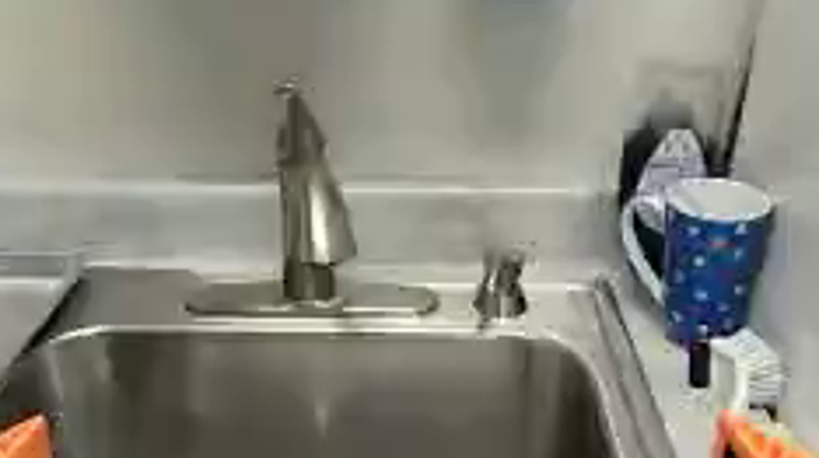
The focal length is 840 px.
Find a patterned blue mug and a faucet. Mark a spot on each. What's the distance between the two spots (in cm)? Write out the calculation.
Patterned blue mug: pixel (712, 215), depth ~ 70.9 cm
Faucet: pixel (316, 215), depth ~ 62.5 cm
Offset in the image plane ~ 32.9 cm
Depth offset = 70.9 - 62.5 = 8.4 cm
Distance = sqrt(offset in the image plane**2 + depth offset**2) = sqrt(32.9**2 + 8.4**2) = 34.0 cm
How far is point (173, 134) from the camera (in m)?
0.904
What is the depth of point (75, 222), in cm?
92.5
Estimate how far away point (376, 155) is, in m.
0.908
